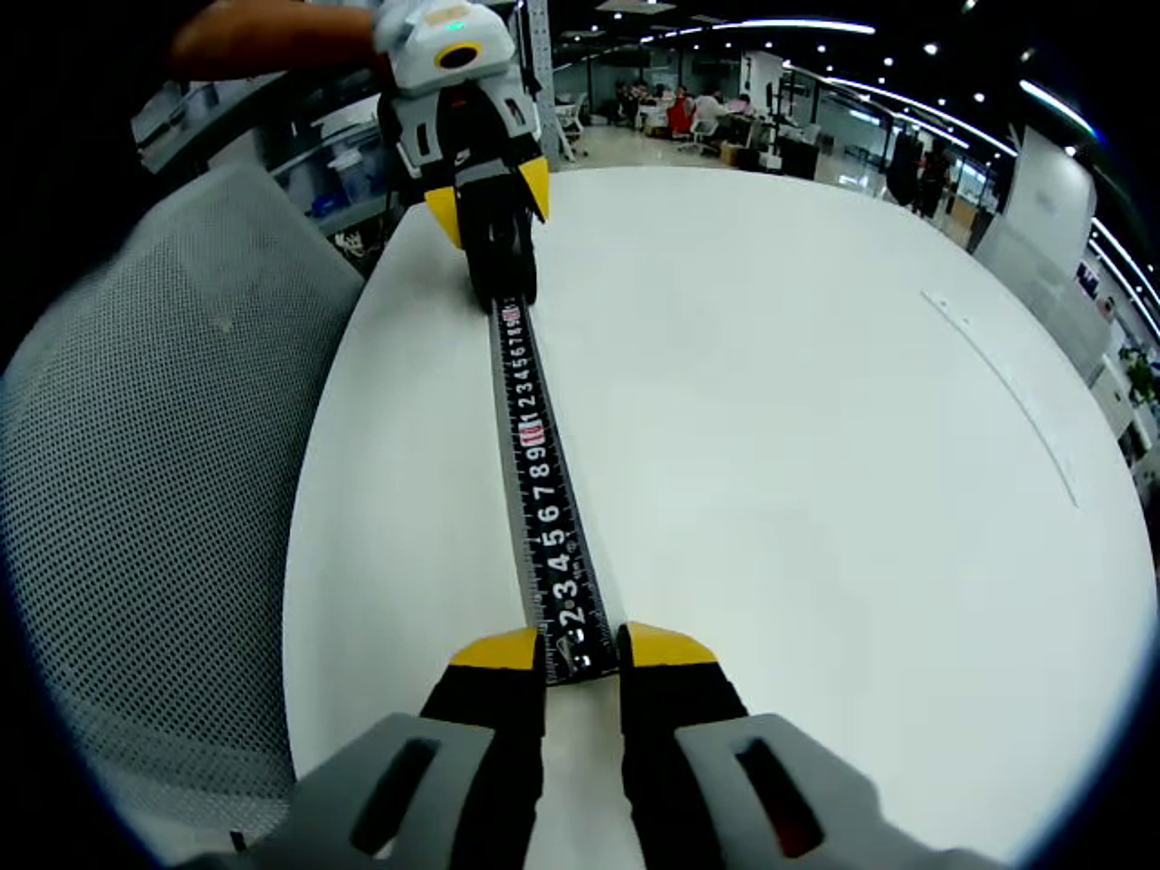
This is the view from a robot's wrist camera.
The width across the tape measure works out to 2.5 centimeters.
The camera sees the tape measure at a depth of 12.5 centimeters.
